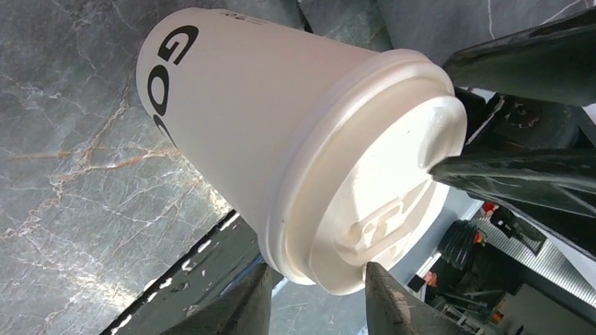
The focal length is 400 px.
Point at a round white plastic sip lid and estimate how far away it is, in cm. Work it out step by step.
Location: (357, 198)
Edges: (292, 280), (441, 69)
Apparent span = sqrt((441 - 292)^2 + (280 - 69)^2) = 258 px
Real span: about 7.9 cm
Depth = focal length * real span / apparent span = 400 * 7.9 / 258 = 12.2 cm
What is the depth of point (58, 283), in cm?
20.0
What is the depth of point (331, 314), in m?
0.527
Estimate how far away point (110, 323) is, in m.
0.242
